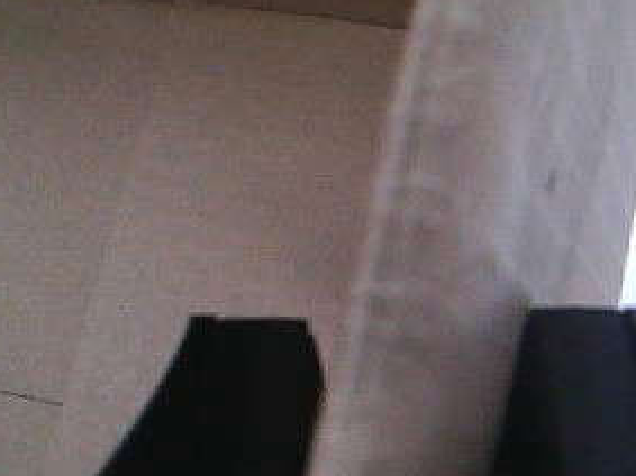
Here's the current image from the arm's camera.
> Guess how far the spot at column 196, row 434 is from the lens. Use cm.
9.7 centimetres
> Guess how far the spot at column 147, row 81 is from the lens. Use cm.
36.9 centimetres
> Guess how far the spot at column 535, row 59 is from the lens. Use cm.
10.2 centimetres
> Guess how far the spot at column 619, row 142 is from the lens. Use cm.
19.9 centimetres
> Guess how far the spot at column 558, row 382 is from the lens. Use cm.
9.5 centimetres
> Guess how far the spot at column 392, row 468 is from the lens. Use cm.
8.1 centimetres
